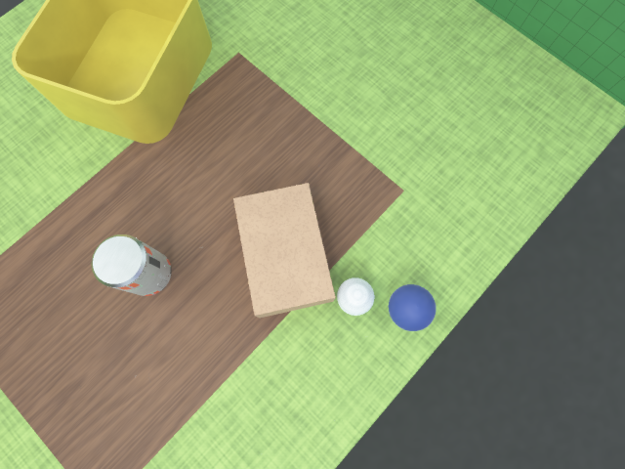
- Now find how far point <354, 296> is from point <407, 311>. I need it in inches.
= 3
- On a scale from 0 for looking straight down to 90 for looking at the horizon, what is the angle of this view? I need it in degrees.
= 15
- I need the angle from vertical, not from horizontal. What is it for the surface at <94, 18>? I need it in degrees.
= 0
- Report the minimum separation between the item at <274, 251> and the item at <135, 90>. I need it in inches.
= 8
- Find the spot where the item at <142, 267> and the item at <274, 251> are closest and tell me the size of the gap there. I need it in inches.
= 5
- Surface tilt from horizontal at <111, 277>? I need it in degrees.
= 0
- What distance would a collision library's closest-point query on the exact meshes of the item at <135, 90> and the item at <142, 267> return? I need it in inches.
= 8
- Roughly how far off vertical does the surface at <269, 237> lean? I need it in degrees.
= 90
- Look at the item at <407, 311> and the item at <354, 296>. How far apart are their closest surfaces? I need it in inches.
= 1
